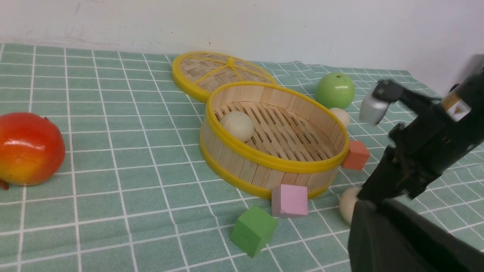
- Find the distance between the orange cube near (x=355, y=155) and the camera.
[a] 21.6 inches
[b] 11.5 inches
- a
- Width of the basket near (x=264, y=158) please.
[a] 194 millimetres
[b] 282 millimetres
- a
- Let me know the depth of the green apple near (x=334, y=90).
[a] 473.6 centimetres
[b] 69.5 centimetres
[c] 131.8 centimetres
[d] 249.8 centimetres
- b
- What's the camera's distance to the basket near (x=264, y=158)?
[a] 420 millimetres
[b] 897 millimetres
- a
